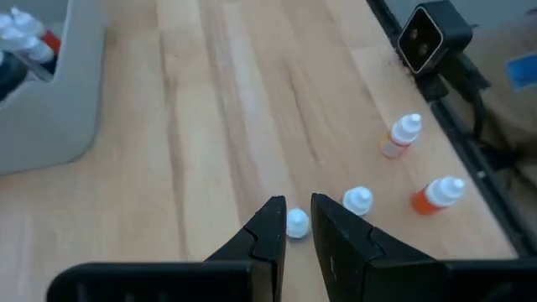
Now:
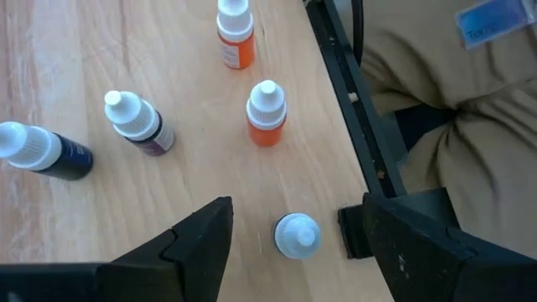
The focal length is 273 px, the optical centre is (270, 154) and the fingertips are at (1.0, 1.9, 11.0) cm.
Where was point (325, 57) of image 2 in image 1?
[453, 144]
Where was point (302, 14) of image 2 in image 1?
[429, 115]
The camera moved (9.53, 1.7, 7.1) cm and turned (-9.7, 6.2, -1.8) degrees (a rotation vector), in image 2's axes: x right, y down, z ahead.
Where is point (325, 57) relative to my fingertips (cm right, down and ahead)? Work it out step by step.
In image 1: (453, 144)
Lens distortion: small
With the camera's turn undone = (453, 144) rotated by (9.7, -6.2, 1.8) degrees = (417, 104)
Disparity in x = 417 - 325 = 92 px
Pixels from centre = 417 - 270 = 147 px
Depth = (focal length · move right - pixels from centre · move ahead) / disparity = (273 · 9.53 - 147 · 7.1) / 92 = (2601.69 - 1043.7) / 92 = 1557.99 / 92 = 16.9 cm
Right of the camera = (x - centre x) · depth / focal length = (325 - 270) · 16.9 / 273 = 3.4 cm
Down from the camera = (y - centre y) · depth / focal length = (57 - 154) · 16.9 / 273 = -6.0 cm
From the fingertips = (right, down, depth) - fingertips = (3.4, -6.0, 16.9) - (1.0, 1.9, 11.0) = (2.4, -7.9, 5.9) cm
Between the fingers? no
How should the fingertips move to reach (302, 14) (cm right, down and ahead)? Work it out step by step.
In image 1: (429, 115)
Lens distortion: small
With the camera's turn undone = (429, 115) rotated by (9.7, -6.2, 1.8) degrees = (398, 74)
Disparity in x = 398 - 302 = 96 px
Pixels from centre = 398 - 270 = 128 px
Depth = (focal length · move right - pixels from centre · move ahead) / disparity = (273 · 9.53 - 128 · 7.1) / 96 = (2601.69 - 908.8) / 96 = 1692.89 / 96 = 17.6 cm
Right of the camera = (x - centre x) · depth / focal length = (302 - 270) · 17.6 / 273 = 2.1 cm
Down from the camera = (y - centre y) · depth / focal length = (14 - 154) · 17.6 / 273 = -9.0 cm
From the fingertips = (right, down, depth) - fingertips = (2.1, -9.0, 17.6) - (1.0, 1.9, 11.0) = (1.1, -10.9, 6.6) cm
Between the fingers? no
